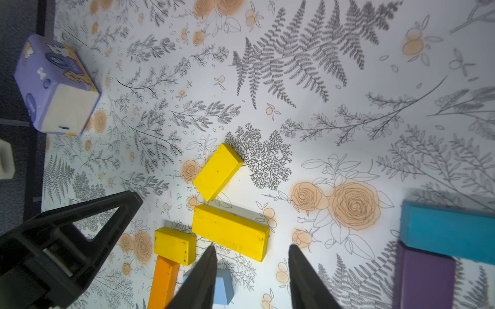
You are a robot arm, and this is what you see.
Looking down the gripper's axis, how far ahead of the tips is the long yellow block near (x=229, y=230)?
69 millimeters.
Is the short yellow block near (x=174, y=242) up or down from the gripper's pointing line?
Down.
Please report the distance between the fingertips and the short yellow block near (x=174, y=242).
162 millimeters.
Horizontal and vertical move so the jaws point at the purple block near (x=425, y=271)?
Right 124 millimeters and down 35 millimeters.
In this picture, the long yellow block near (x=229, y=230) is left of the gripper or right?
Left.
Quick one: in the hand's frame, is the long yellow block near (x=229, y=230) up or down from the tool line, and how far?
Down 60 millimeters.
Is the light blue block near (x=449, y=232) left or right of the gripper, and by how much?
Right 135 millimeters.
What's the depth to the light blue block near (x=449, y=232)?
117 millimeters.
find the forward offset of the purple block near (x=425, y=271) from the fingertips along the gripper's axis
14 millimeters.
